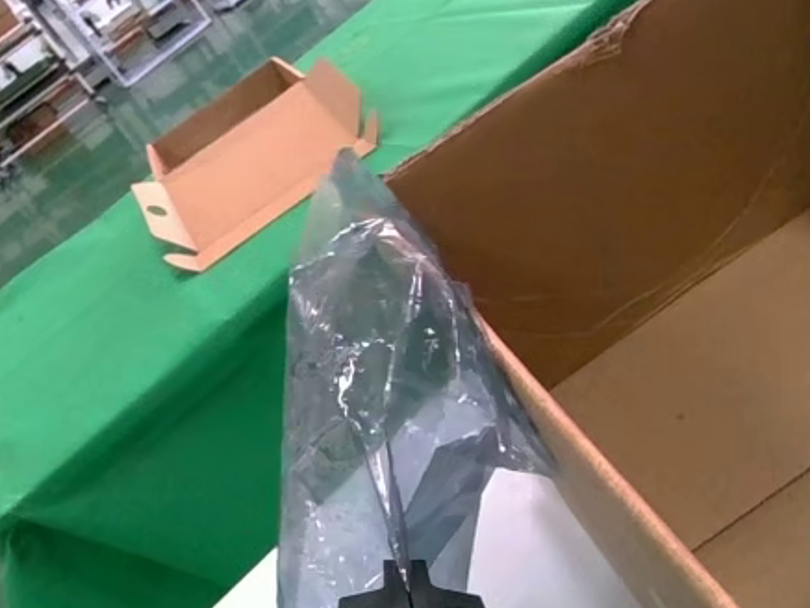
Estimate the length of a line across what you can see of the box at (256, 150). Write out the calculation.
Actual span: about 29.5 cm
Opposite edges: (149, 227), (351, 83)
Span in the image = sqrt((351 - 149)^2 + (227 - 83)^2) = 248 px
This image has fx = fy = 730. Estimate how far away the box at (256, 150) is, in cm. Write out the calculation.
Depth = focal length * actual span / span in the image = 730 * 29.5 / 248 = 86.8 cm
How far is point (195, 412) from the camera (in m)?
0.69
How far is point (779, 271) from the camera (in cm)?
37.3
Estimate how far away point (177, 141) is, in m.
1.11
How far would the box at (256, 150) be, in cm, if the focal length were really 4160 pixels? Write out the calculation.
Depth = focal length * actual span / span in the image = 4160 * 29.5 / 248 = 494.8 cm
